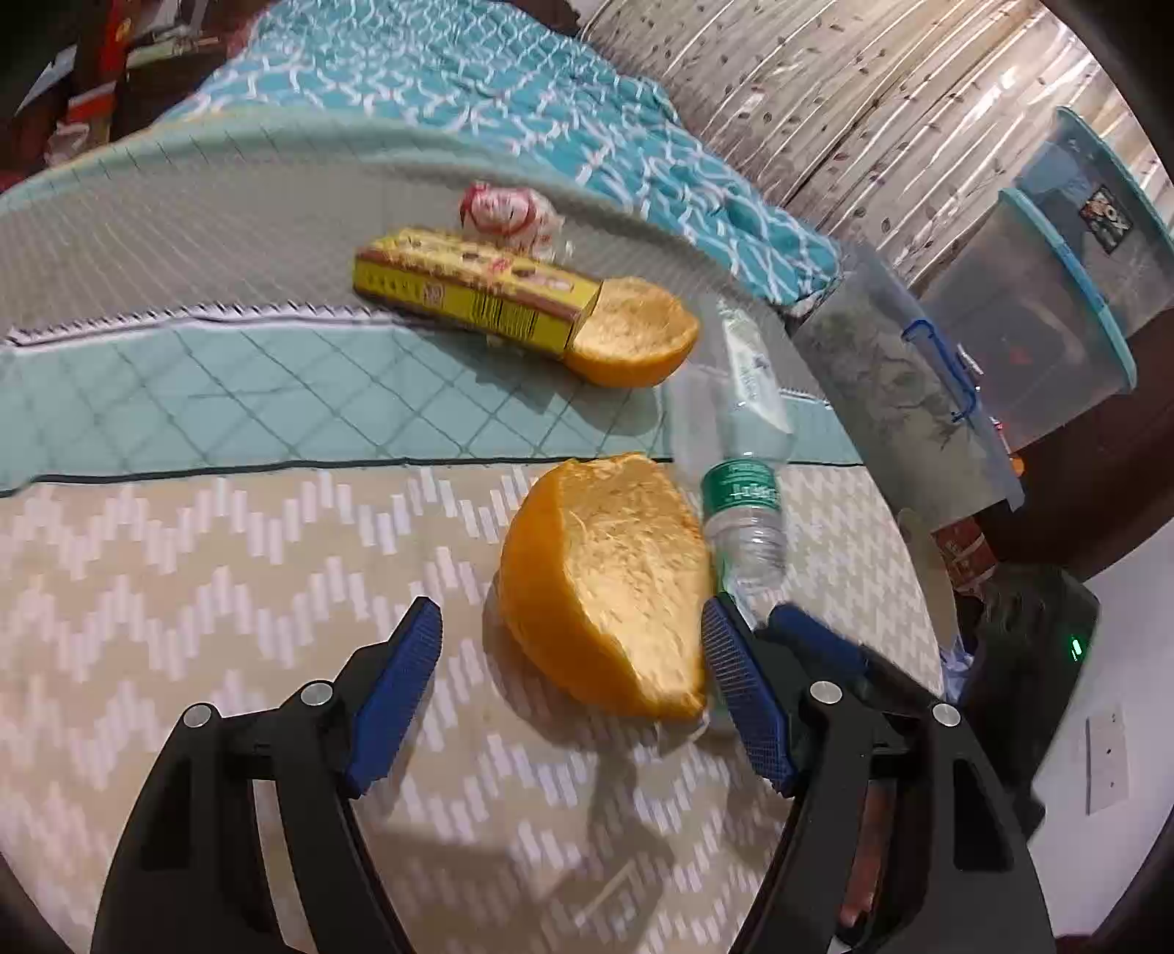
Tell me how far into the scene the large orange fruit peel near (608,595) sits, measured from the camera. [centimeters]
around 12.4 cm

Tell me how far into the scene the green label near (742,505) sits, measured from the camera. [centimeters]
around 19.6 cm

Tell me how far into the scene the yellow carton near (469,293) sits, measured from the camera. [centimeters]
around 18.8 cm

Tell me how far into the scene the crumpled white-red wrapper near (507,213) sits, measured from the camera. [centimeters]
around 23.3 cm

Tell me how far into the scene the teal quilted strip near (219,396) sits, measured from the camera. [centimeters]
around 13.5 cm

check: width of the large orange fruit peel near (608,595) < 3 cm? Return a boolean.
false

